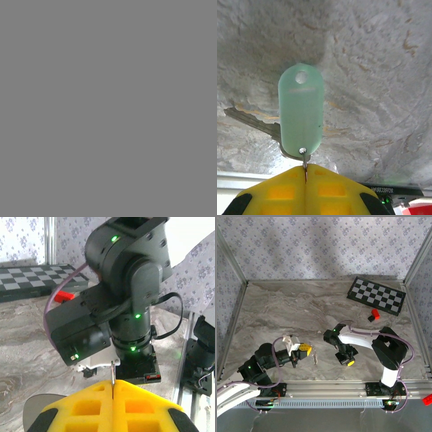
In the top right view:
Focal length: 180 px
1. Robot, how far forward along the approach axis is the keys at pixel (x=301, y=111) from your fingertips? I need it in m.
Around 0.009 m
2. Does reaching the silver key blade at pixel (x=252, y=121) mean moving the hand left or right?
Left
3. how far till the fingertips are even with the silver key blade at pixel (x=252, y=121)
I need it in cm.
Around 2.2 cm
